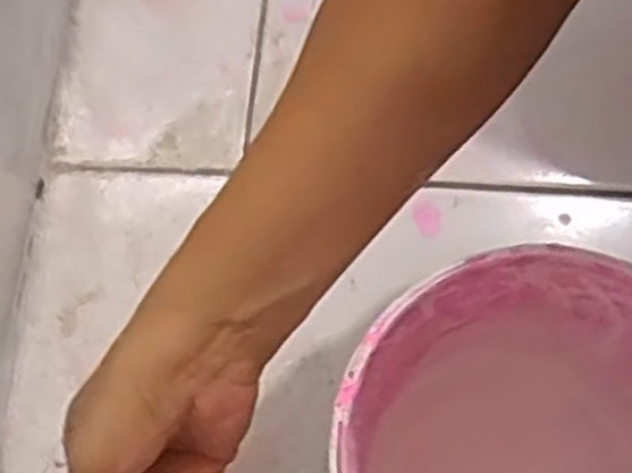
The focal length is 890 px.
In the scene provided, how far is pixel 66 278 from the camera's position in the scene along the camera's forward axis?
625mm

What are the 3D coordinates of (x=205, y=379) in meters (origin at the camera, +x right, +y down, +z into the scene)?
(-0.049, 0.064, 0.396)

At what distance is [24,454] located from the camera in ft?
1.903

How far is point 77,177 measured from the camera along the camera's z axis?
2.130ft

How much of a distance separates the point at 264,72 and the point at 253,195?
297 mm

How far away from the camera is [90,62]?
2.253 feet

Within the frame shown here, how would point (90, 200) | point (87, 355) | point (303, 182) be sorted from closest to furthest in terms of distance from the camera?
point (303, 182) < point (87, 355) < point (90, 200)

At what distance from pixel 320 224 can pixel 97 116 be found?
0.327 m

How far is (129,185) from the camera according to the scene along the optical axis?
640 mm

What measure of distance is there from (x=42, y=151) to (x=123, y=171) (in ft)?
0.208

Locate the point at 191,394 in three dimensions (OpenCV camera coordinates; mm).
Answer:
(-55, 70, 393)

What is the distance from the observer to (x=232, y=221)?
396 millimetres

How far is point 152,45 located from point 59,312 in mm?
217

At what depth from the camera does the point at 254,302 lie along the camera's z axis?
39.2cm

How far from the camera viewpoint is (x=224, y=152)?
0.651m

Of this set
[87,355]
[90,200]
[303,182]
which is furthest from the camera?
[90,200]

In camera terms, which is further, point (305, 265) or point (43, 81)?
point (43, 81)

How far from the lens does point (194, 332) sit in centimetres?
39.2

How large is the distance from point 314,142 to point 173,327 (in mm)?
101

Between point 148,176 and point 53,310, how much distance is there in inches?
4.45

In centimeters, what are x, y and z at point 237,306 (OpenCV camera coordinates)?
(-3.4, 3.1, 39.2)

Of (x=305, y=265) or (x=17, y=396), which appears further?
(x=17, y=396)

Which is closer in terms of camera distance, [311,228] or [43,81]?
[311,228]
